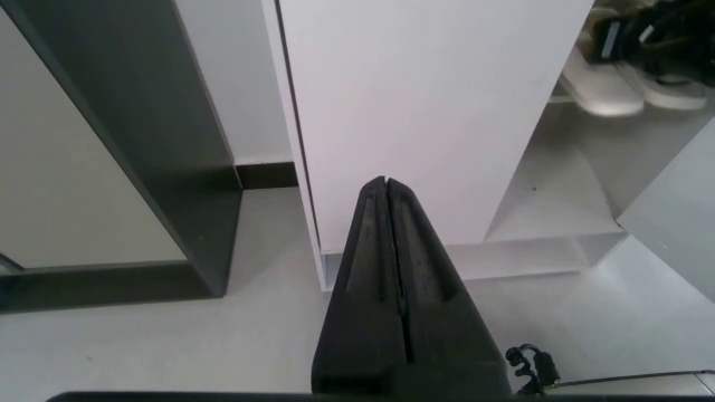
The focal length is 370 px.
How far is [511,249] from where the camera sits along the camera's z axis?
70.8 centimetres

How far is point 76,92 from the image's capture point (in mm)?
334

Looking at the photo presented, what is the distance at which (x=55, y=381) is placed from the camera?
0.61m

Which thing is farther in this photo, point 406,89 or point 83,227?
point 83,227

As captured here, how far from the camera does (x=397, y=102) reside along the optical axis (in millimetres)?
354

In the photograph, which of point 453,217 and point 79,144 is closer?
point 79,144

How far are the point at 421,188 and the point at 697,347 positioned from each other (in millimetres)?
602

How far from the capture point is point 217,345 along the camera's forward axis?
63.7cm

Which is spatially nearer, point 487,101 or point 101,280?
point 487,101

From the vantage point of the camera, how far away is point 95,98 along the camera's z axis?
35.6 cm

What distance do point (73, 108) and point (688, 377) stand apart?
93.4 centimetres

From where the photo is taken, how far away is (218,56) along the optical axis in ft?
1.99

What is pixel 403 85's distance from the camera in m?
0.34

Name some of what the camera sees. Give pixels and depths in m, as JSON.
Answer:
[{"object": "slippers", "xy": [620, 83], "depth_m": 0.384}]

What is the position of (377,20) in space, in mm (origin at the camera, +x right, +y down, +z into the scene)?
(18, -150, 292)

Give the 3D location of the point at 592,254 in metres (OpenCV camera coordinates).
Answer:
(0.460, 0.091, 0.699)

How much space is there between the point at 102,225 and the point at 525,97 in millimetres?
534

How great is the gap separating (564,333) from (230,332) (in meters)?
0.59
